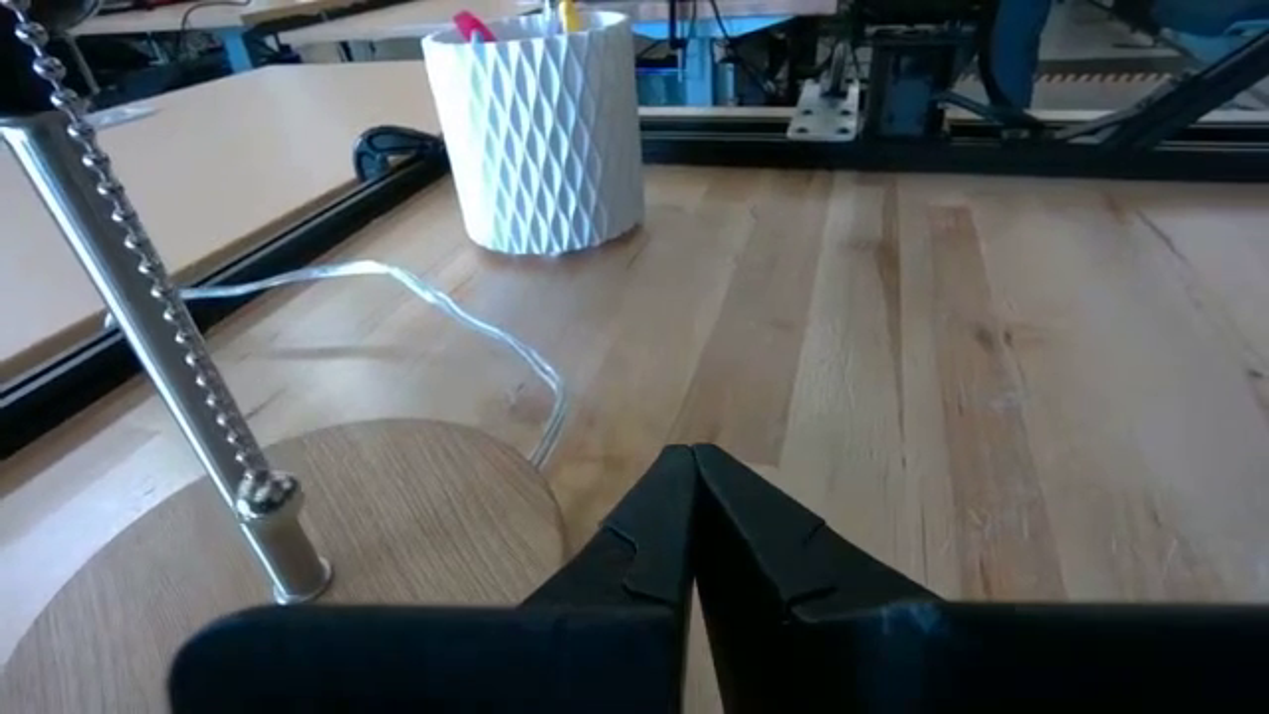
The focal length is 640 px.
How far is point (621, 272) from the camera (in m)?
0.366
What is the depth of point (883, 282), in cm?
33.6
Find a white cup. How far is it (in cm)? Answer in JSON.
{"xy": [530, 90], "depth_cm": 32.6}
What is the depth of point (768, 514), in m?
0.077
